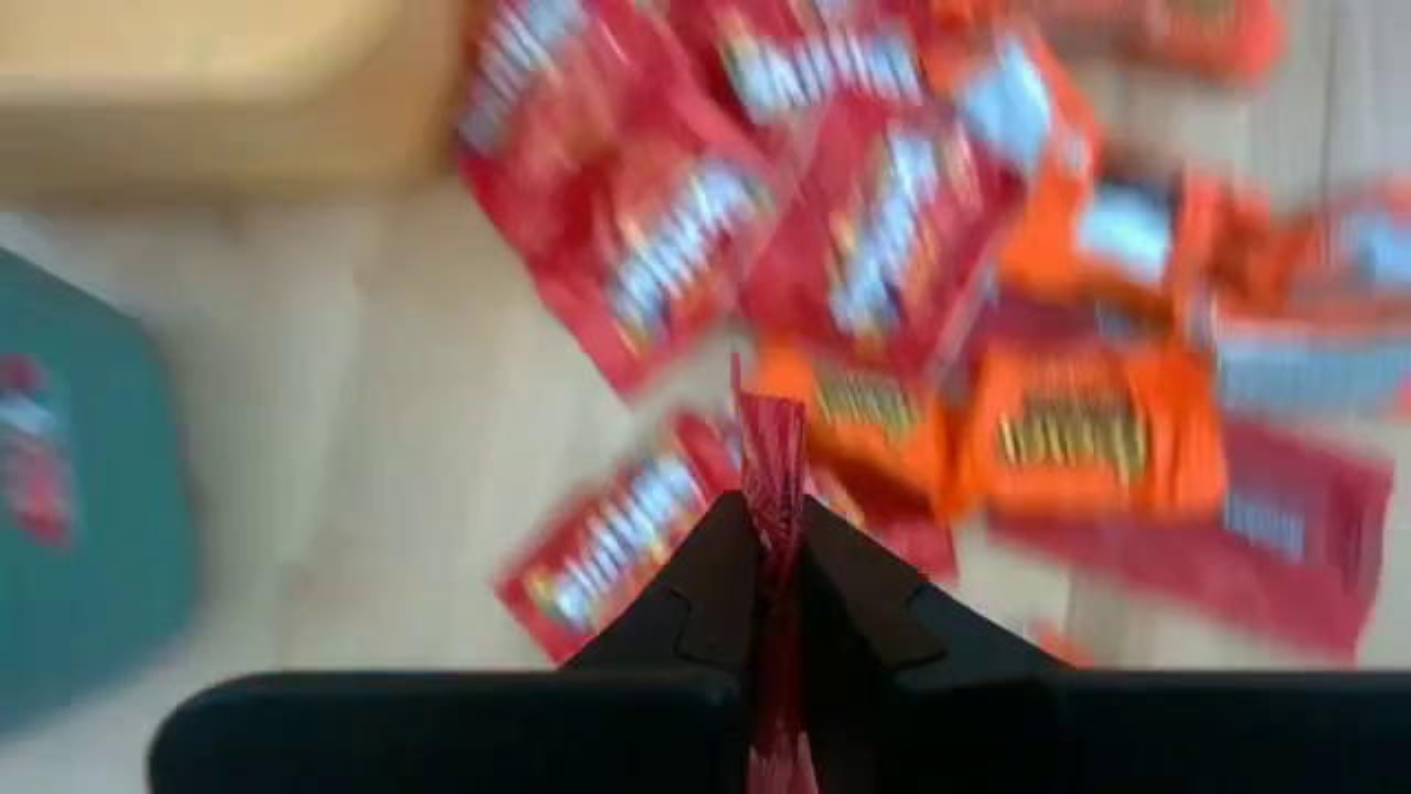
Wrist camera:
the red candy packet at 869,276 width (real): 6cm.
